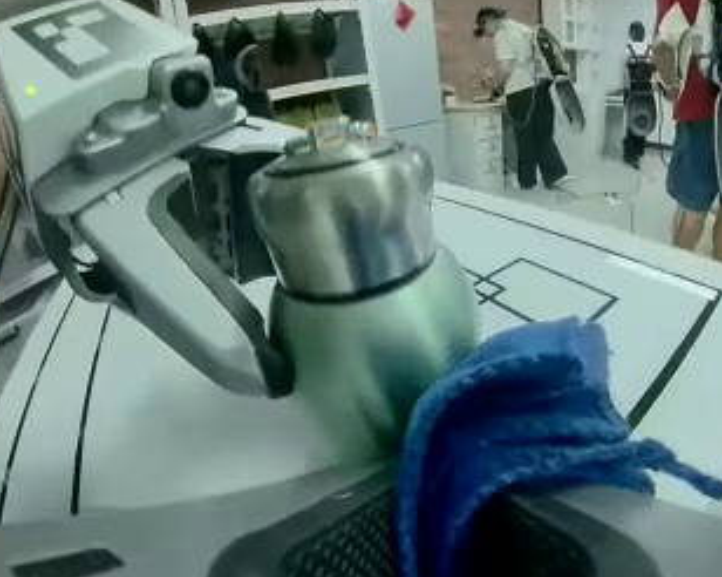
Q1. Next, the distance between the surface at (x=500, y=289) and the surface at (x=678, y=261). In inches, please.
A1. 6.5 inches

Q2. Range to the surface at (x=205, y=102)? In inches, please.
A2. 6.0 inches

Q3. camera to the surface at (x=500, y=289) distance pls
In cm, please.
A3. 25.6 centimetres

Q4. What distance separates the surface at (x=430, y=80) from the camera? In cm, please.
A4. 216.1 centimetres

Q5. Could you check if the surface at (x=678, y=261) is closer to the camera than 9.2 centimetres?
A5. No

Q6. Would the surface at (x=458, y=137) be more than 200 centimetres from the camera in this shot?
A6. Yes

